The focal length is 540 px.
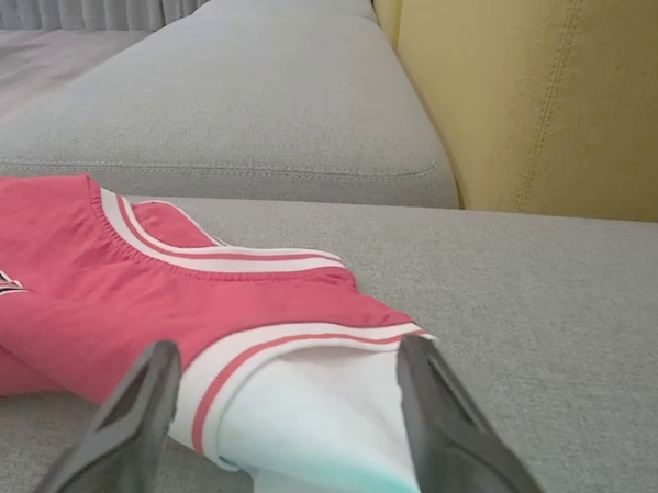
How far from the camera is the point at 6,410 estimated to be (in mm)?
190

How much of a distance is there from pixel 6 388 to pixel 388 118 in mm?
564

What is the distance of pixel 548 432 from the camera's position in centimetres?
20.2

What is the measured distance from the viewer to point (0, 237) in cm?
27.7

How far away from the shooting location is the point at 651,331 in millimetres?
267

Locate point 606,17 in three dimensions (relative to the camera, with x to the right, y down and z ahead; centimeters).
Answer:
(21.2, -17.4, 45.2)

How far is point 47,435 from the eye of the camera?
18.1 centimetres

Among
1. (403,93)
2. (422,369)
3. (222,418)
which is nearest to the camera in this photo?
(422,369)

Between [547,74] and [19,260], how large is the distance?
0.436m

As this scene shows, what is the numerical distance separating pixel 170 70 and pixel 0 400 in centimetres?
68.4

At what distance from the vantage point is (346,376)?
0.175m

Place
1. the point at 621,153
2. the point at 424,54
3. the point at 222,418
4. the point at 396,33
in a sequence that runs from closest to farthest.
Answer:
the point at 222,418, the point at 621,153, the point at 424,54, the point at 396,33

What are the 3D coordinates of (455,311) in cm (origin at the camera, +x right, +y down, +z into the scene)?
(6.1, 3.2, 26.7)

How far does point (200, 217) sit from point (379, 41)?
37.34 inches

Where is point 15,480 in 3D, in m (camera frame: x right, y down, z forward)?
(-0.105, 0.078, 0.165)

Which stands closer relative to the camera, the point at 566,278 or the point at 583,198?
the point at 566,278

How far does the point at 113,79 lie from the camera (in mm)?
780

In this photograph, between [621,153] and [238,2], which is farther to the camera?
[238,2]

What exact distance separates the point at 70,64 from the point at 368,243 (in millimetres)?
2807

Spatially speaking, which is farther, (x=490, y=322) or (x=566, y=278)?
(x=566, y=278)

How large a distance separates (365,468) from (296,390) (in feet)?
0.097

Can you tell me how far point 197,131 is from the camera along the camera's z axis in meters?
0.603

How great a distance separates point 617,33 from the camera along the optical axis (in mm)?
456
